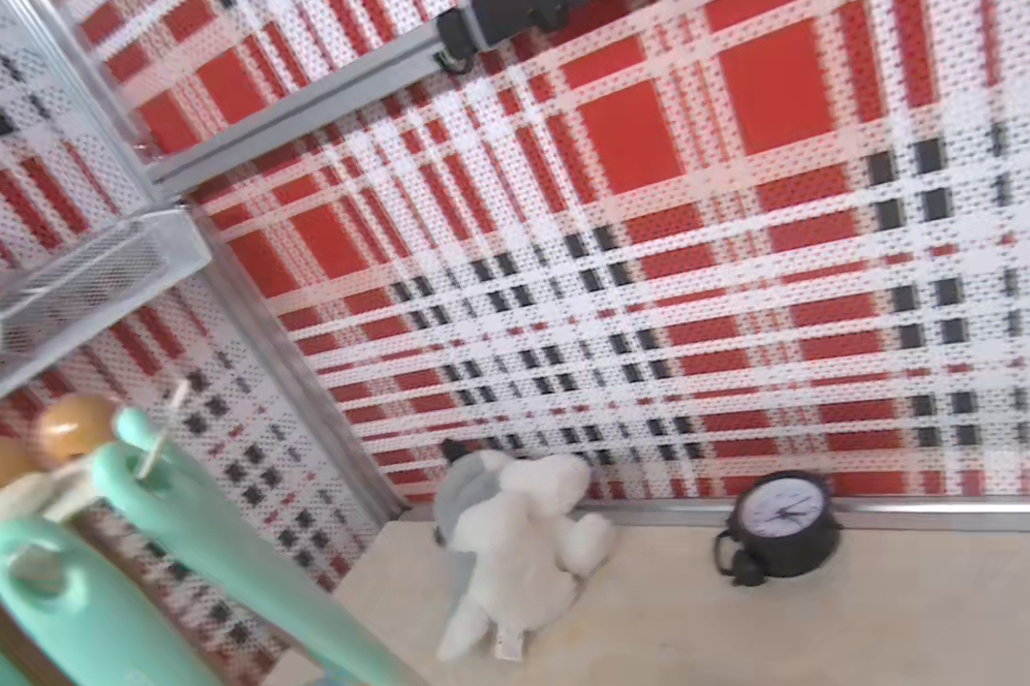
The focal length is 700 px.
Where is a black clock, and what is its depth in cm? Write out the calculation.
Location: (785, 521)
Edge pixels: (761, 478), (784, 576)
Size in pixels = √((784 - 761)² + (576 - 478)²) = 101 px
True size ≈ 8.9 cm
Depth = focal length · true size / size in pixels = 700 · 8.9 / 101 = 61.7 cm
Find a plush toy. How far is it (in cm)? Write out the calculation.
Location: (522, 552)
Edge pixels: (452, 551), (609, 551)
Size in pixels = 609 - 452 = 157 px
True size ≈ 15.2 cm
Depth = focal length · true size / size in pixels = 700 · 15.2 / 157 = 67.8 cm
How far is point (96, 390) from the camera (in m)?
0.71
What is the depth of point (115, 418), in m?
0.20
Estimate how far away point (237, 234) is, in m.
0.77
